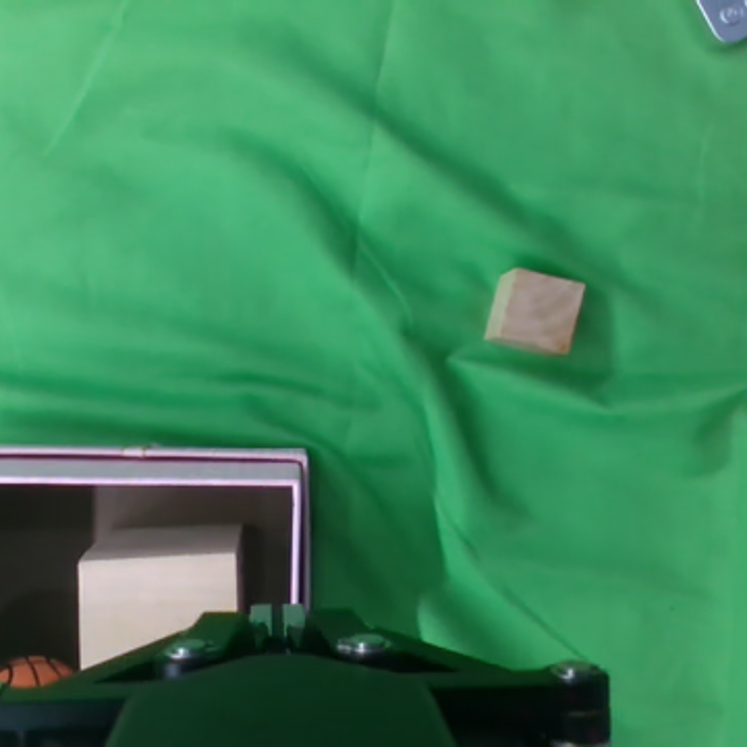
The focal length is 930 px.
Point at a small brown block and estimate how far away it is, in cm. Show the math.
Position in the image: (540, 299)
Edge pixels: (493, 301), (576, 322)
Size in the image = √((576 − 493)² + (322 − 301)²) = 86 px
Actual size ≈ 3.6 cm
Distance from the camera = focal length × actual size / size in the image = 930 × 3.6 / 86 = 38.9 cm
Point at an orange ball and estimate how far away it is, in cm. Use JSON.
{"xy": [32, 667], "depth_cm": 38.2}
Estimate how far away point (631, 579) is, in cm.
42.4
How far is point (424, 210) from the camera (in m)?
0.424
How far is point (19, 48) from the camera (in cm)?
42.5
